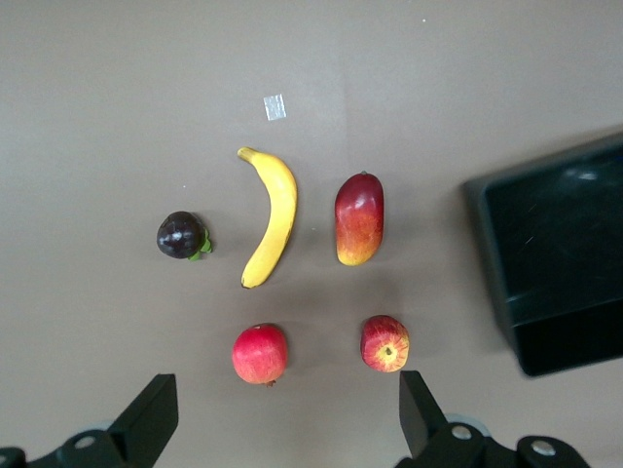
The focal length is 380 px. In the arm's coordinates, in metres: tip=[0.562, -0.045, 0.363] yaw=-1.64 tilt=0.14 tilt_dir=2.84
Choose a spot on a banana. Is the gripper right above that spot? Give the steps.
Banana: at (279, 182)
Where the gripper would land: (315, 224)
Gap right in the picture ≈ -0.044 m
Gap up in the picture ≈ 0.060 m
Picture right, in the arm's axes = (cos(yaw), sin(yaw)) = (cos(-1.64), sin(-1.64)) = (-0.069, -0.998)
Picture up, in the arm's axes = (-sin(yaw), cos(yaw)) = (0.998, -0.069)
Move = gap right * picture right + gap up * picture up = -0.044 * (-0.069, -0.998) + 0.060 * (0.998, -0.069) = (0.063, 0.040) m
Target = tip + move = (0.562, -0.045) + (0.063, 0.040) = (0.625, -0.005) m
Length of the move = sqrt(0.063^2 + 0.040^2) = 0.075 m
Lined up (within 0.02 m)? 0.075 >= 0.02, so no
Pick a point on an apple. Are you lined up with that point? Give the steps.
Apple: at (384, 333)
Where the gripper would land: (315, 224)
Gap right in the picture ≈ 0.090 m
Gap up in the picture ≈ -0.137 m
Picture right, in the arm's axes = (cos(yaw), sin(yaw)) = (cos(-1.64), sin(-1.64)) = (-0.069, -0.998)
Picture up, in the arm's axes = (-sin(yaw), cos(yaw)) = (0.998, -0.069)
Move = gap right * picture right + gap up * picture up = 0.090 * (-0.069, -0.998) + (-0.137) * (0.998, -0.069) = (-0.143, -0.080) m
Target = tip + move = (0.562, -0.045) + (-0.143, -0.080) = (0.419, -0.125) m
Length of the move = sqrt((-0.143)^2 + (-0.080)^2) = 0.164 m
Lined up (within 0.02 m)? 0.164 >= 0.02, so no
